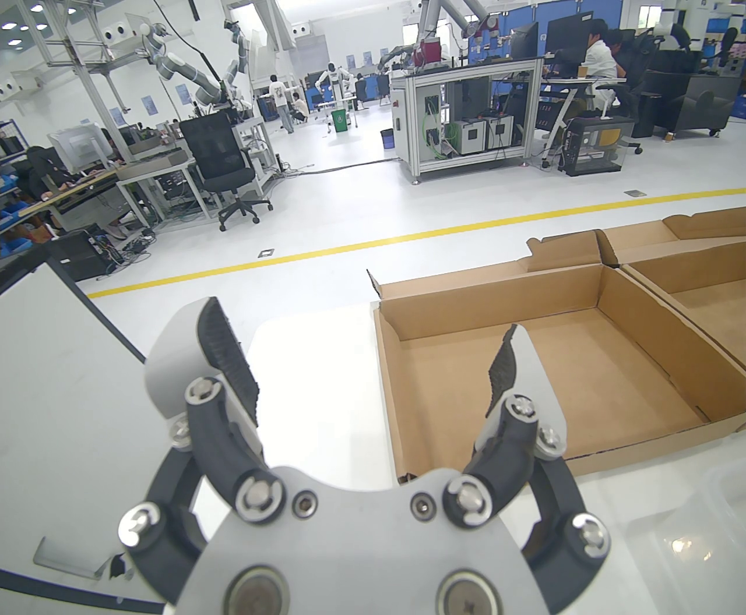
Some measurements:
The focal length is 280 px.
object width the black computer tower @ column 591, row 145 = 45.9 centimetres.
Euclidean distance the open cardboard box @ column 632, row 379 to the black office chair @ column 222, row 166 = 339.1 centimetres.
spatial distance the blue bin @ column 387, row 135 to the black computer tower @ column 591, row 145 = 251.1 centimetres.
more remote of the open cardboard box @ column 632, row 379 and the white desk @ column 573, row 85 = The white desk.
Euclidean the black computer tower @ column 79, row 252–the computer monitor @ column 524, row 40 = 476.9 centimetres.
